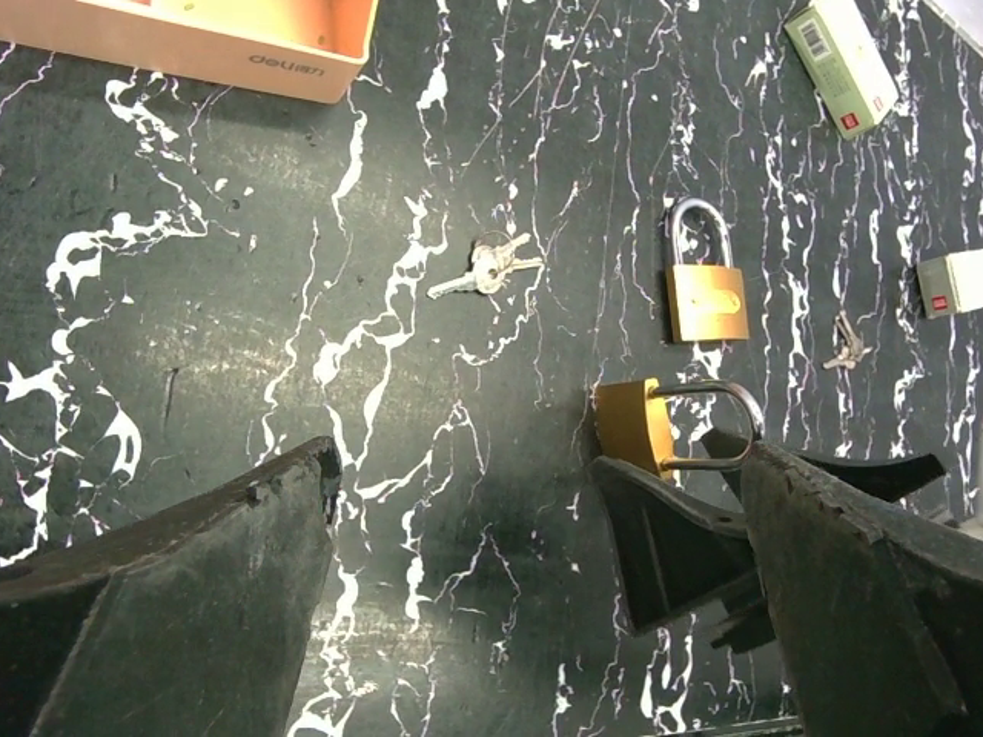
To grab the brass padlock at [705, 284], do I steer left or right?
right
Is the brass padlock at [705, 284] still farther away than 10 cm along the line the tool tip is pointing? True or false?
true
